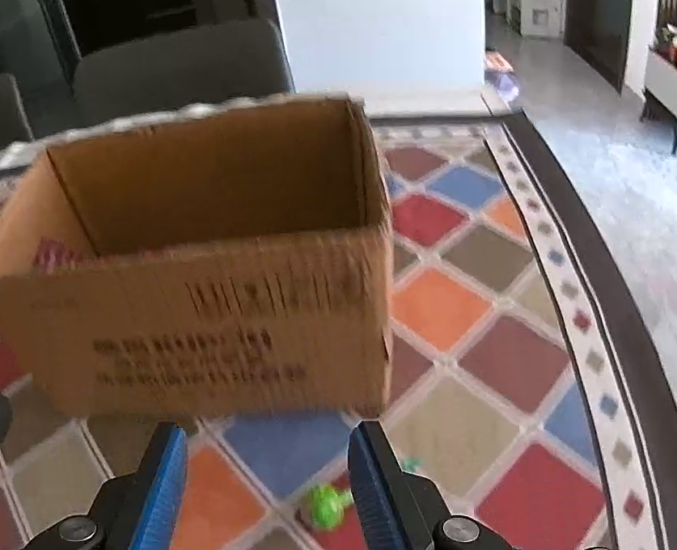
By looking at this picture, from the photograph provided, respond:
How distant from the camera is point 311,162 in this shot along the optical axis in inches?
13.55

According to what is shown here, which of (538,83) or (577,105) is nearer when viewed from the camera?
(577,105)

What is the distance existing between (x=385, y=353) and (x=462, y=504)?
0.101 metres

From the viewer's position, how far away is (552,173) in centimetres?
49.4

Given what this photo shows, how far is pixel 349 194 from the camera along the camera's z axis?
0.363 m

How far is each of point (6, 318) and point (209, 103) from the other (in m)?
0.571

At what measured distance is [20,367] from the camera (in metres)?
0.358

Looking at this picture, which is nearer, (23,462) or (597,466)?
(597,466)

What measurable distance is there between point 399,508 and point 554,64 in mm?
3240

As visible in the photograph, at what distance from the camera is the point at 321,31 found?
1.319 metres

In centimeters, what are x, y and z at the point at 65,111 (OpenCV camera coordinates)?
(-98.8, -62.8, 158.3)

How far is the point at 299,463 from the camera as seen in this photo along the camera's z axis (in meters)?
0.290

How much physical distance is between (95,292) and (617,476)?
32.2 centimetres

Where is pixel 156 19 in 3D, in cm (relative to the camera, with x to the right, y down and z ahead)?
(-116.8, -175.5, 290.3)

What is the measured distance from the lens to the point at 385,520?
84 mm

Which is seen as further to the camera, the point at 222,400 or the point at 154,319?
the point at 222,400

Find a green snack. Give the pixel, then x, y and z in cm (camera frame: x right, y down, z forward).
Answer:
(327, 503), at (-0.3, 12.1, 24.7)

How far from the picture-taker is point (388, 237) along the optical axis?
0.221m
